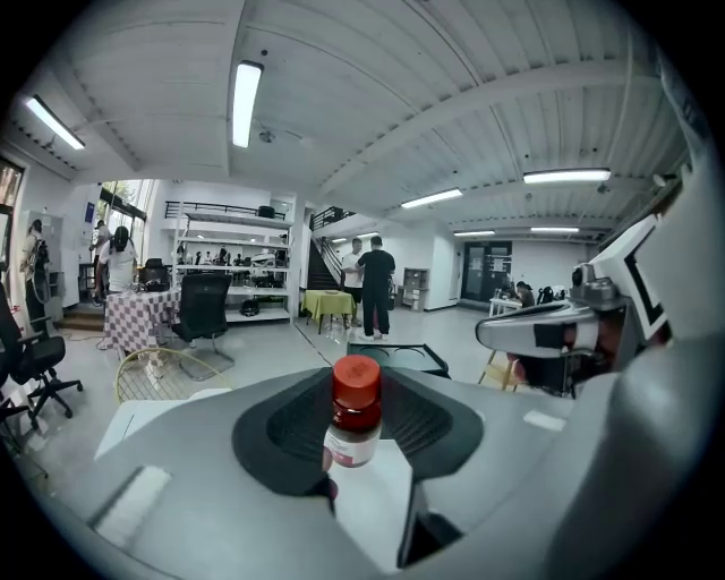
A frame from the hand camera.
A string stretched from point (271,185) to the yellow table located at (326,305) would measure 2.69 meters.
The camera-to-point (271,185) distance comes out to 2.95 meters.
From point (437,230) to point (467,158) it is 3.01 meters.
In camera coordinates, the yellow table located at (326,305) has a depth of 2.70 meters.
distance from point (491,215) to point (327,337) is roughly 5.14 meters
